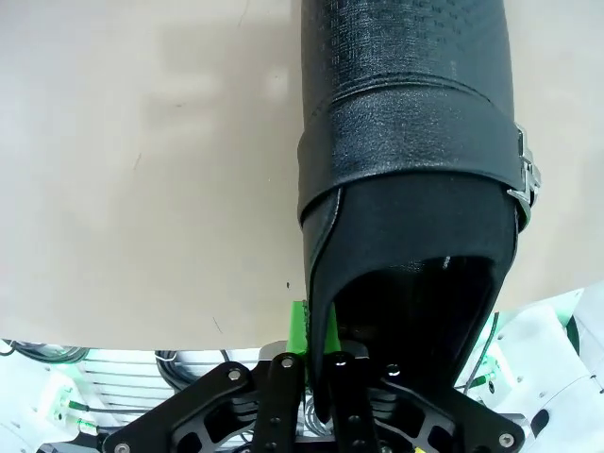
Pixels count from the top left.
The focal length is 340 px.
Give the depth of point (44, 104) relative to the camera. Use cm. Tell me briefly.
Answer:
13.1 cm or so.
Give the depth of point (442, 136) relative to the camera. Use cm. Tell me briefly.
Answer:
7.6 cm or so.
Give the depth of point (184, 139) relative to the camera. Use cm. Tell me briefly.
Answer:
15.0 cm or so.
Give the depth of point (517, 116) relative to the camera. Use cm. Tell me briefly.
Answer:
15.3 cm or so.
